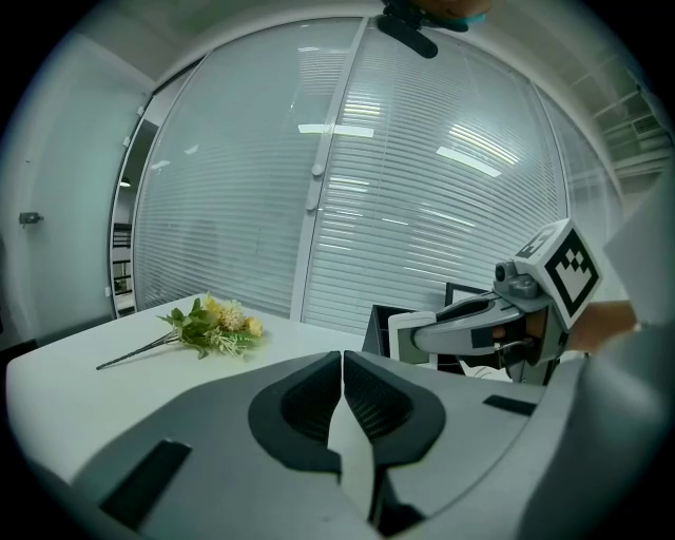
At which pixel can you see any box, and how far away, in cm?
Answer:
<377, 321>, 25.0 centimeters
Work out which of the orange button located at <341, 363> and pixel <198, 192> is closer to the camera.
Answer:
not in frame
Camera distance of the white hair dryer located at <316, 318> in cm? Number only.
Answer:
no white hair dryer in view
